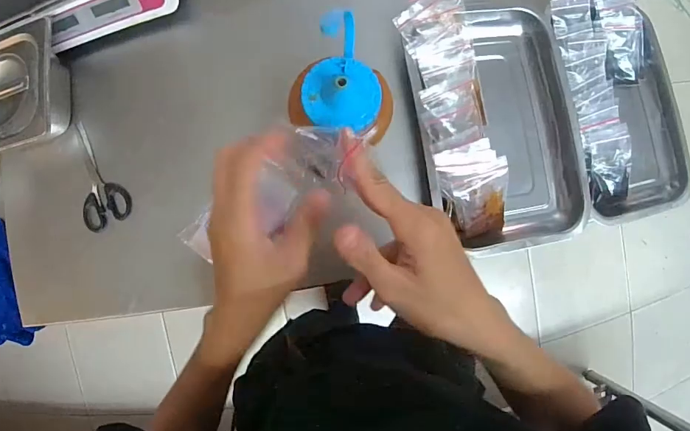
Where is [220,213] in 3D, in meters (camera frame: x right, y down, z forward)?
(-0.081, -0.001, 0.290)

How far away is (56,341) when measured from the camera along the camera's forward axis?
1.279 m

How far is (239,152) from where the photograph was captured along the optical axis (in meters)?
0.290

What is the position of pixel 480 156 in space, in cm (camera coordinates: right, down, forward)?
(15.1, -6.5, 49.1)

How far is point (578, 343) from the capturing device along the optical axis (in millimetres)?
1387

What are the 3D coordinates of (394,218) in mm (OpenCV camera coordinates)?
(31, 2, 281)

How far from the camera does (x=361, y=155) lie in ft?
0.944

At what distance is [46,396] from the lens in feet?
4.358

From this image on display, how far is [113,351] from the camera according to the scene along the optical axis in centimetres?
134.0

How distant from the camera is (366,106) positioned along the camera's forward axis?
0.326m

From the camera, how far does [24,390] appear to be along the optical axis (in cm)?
131.5

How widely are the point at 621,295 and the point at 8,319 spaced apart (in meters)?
1.724

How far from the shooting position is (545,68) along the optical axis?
52.7 centimetres
